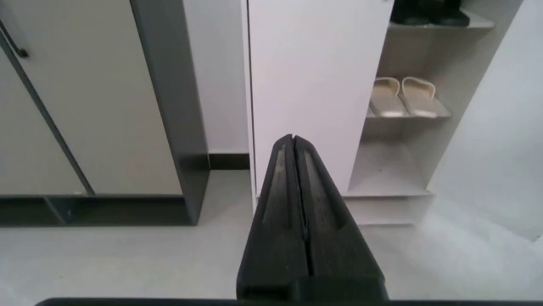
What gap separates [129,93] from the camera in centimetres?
55.3

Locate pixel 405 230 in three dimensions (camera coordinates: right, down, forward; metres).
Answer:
(0.396, 0.215, 0.824)

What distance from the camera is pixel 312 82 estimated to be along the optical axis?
0.539m

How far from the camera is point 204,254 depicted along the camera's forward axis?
0.775 meters

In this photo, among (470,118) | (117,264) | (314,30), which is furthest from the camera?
(117,264)

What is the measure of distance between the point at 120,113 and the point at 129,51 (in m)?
0.139

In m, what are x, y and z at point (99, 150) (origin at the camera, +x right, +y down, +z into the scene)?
(-0.385, -0.014, 0.648)

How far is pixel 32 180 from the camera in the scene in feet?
2.344

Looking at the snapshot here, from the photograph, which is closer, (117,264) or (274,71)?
(274,71)

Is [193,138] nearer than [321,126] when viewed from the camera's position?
No

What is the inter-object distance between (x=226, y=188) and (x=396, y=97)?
1.885 feet

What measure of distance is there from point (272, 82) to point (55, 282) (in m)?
0.745

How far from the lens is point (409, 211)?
2.677ft

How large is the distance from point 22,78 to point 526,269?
1224 mm

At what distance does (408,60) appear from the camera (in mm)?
781

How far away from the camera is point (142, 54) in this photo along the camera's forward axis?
504 mm

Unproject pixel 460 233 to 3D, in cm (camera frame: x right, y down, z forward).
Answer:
(54.7, 21.8, 80.8)

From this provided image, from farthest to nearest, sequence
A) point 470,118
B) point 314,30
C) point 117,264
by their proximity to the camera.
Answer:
1. point 117,264
2. point 470,118
3. point 314,30

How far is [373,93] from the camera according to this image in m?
0.709

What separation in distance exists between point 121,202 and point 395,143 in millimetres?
857

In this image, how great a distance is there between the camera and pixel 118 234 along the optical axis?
2.705 feet

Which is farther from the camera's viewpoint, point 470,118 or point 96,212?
point 96,212

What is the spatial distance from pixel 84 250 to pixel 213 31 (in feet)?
2.270
